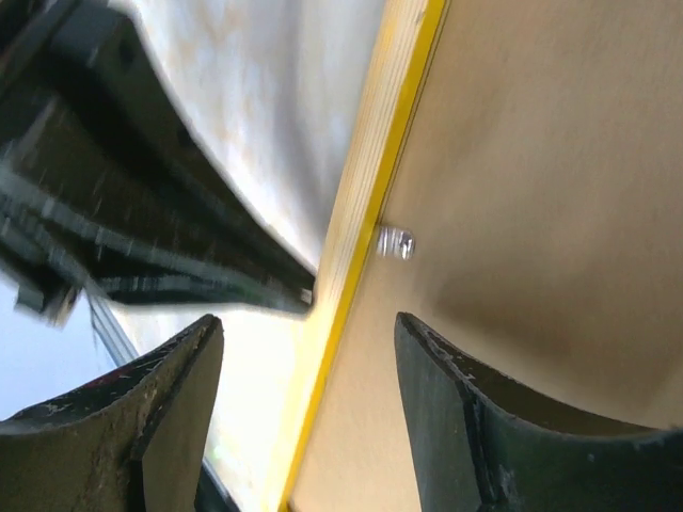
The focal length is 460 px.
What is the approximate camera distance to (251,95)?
220mm

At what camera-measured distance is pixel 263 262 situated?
17.0 centimetres

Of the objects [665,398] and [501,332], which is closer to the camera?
[665,398]

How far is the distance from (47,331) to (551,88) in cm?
65.3

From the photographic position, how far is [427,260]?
153 millimetres

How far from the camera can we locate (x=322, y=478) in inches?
9.13

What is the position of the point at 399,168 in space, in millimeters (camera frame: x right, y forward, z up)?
(19, 151, 29)

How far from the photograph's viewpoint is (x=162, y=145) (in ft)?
0.464

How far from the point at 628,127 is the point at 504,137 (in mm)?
29

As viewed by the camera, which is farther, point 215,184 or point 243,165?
point 243,165

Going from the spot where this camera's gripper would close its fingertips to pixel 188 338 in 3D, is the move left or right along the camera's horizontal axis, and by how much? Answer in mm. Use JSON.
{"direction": "left", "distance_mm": 29}

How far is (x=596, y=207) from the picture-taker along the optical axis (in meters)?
0.111

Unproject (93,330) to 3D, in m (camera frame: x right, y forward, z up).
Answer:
(-0.343, 0.618, -0.102)

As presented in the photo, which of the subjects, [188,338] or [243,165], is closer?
[188,338]

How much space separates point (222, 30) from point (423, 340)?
0.624ft

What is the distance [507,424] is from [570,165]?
72 millimetres

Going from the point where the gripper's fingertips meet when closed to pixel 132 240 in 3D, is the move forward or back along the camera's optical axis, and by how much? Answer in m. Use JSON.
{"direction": "back", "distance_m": 0.019}

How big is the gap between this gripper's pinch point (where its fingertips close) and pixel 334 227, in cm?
3.9

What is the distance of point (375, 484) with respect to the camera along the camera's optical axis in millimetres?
201

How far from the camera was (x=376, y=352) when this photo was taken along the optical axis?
182 mm

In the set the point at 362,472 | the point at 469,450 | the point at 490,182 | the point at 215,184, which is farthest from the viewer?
the point at 362,472

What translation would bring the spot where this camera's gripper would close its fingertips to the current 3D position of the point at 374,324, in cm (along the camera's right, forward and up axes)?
(2.3, 3.0, -0.5)

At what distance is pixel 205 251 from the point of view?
0.149 m

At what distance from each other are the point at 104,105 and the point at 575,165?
124mm

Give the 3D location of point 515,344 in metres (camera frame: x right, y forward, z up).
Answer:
(0.050, 0.135, -0.026)

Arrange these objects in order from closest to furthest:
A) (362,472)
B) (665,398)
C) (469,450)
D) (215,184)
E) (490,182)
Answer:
1. (469,450)
2. (665,398)
3. (490,182)
4. (215,184)
5. (362,472)

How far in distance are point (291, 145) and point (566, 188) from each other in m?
0.123
